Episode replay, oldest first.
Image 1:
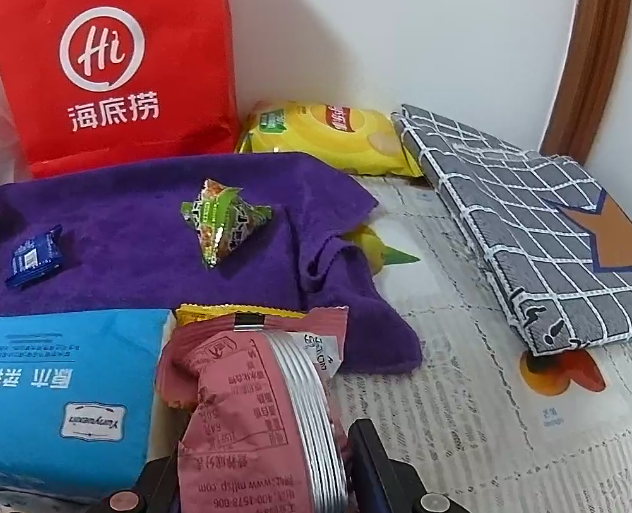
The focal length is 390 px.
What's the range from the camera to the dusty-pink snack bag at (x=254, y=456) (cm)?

Roughly 7.7 cm

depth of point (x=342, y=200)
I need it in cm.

Roughly 31.4 cm

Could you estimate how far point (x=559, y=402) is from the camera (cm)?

Roughly 19.8 cm

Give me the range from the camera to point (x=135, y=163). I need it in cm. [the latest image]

Roughly 33.4 cm

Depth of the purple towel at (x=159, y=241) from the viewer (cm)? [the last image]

Roughly 29.0 cm

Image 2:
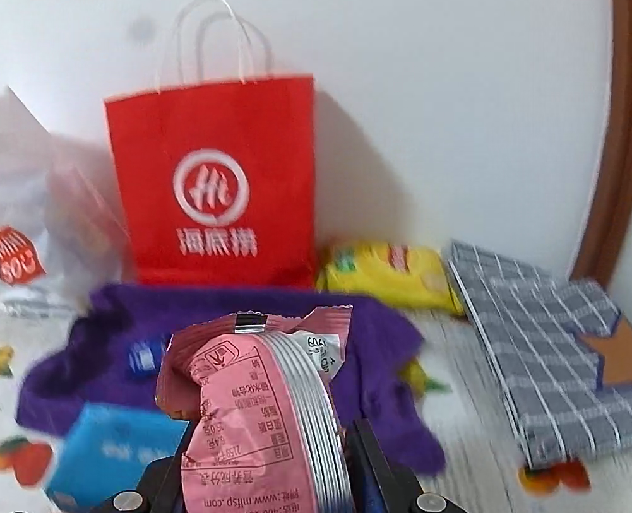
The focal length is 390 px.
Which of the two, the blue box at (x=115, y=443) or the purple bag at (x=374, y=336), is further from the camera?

The purple bag

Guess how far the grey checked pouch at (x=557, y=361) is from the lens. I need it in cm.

Roughly 36.1 cm

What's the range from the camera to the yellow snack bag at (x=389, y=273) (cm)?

Roughly 48.0 cm

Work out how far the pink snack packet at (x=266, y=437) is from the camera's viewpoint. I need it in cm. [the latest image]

Roughly 7.8 cm

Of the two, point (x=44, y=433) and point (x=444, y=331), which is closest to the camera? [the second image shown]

Point (x=44, y=433)

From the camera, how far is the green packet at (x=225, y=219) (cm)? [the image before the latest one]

Roughly 25.2 cm

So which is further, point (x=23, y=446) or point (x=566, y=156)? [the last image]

Point (x=566, y=156)

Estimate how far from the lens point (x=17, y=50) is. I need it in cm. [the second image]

Roughly 39.1 cm

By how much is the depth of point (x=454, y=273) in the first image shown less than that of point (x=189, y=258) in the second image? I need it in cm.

16.6 cm

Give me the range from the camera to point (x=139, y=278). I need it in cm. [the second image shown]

Roughly 46.9 cm

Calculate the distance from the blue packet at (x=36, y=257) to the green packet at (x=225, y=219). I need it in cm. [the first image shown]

Roughly 16.1 cm

